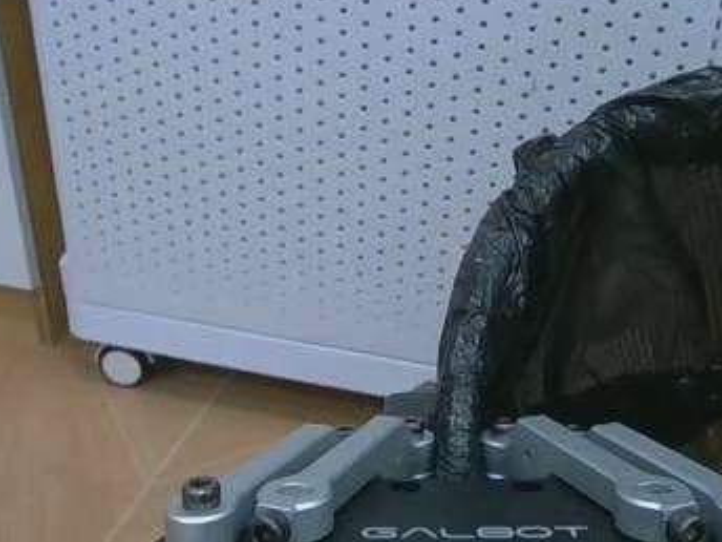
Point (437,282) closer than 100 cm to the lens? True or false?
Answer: True.
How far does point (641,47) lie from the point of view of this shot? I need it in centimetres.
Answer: 54.5
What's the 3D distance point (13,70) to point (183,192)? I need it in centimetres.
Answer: 20.2
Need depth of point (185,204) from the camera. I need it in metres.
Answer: 0.713
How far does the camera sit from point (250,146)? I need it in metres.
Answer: 0.667
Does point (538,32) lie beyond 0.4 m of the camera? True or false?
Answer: True.
